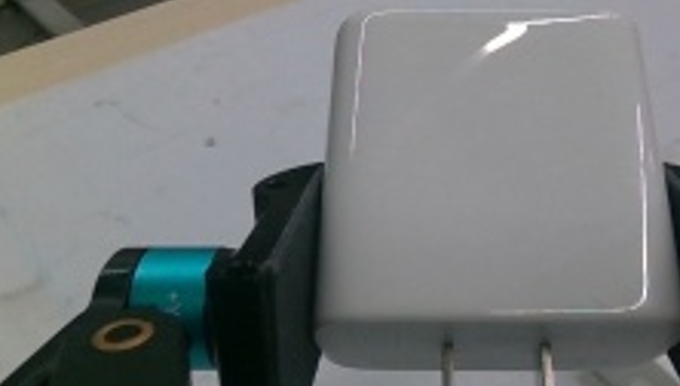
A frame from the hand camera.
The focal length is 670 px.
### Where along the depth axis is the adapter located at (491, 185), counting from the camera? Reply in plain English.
Judging by eye, the adapter located at (491, 185) is 0.093 metres from the camera.

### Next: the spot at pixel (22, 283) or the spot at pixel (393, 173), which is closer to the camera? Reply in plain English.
Of the spot at pixel (22, 283) and the spot at pixel (393, 173), nearest the camera position is the spot at pixel (393, 173).

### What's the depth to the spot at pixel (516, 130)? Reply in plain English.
The spot at pixel (516, 130) appears at a camera distance of 0.097 metres.

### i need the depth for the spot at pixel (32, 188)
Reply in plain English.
The estimated depth of the spot at pixel (32, 188) from the camera is 0.318 metres.

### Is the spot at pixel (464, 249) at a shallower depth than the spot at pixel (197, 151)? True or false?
true

